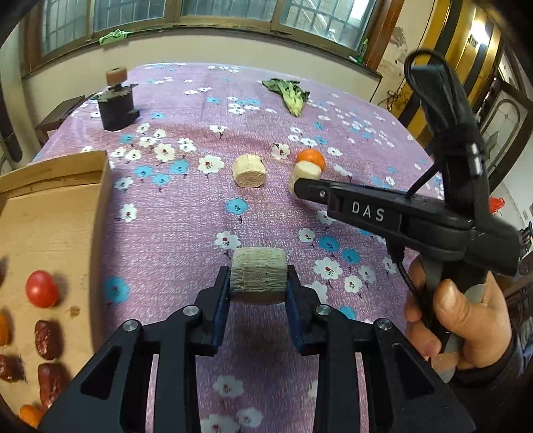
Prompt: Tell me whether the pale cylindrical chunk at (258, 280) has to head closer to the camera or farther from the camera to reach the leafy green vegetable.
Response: farther

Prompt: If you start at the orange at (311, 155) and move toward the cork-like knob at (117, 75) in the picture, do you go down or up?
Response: up

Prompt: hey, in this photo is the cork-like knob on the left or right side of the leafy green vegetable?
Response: left

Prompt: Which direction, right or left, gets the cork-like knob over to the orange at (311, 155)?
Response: right

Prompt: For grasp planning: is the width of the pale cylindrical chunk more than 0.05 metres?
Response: no

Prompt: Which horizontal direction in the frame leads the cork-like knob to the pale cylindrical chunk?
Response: right

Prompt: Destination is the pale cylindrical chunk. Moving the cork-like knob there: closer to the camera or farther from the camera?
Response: closer

